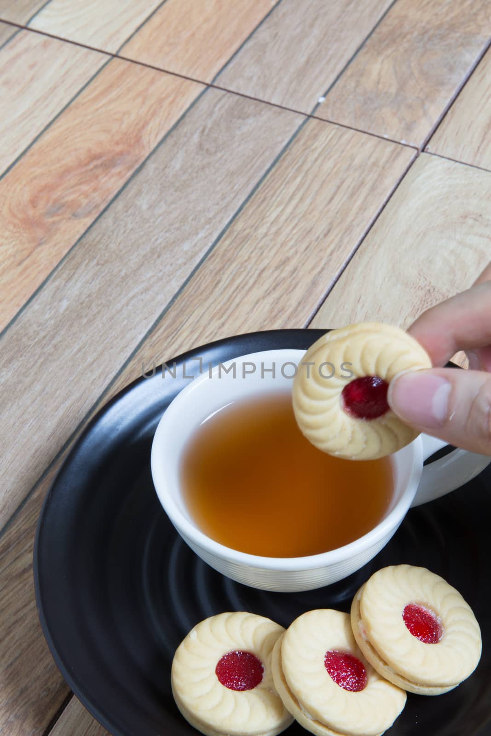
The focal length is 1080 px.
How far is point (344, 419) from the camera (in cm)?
39.8
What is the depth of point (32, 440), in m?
0.52
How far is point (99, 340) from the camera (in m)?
0.55
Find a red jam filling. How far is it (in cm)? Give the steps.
Pixel: (239, 670)
Edges: (215, 669), (263, 671)
Apparent span = sqrt((263 - 215)**2 + (671 - 669)**2) = 48 px
Actual span ~ 1.8 cm
Depth = focal length * actual span / apparent span = 1080 * 1.8 / 48 = 40.5 cm
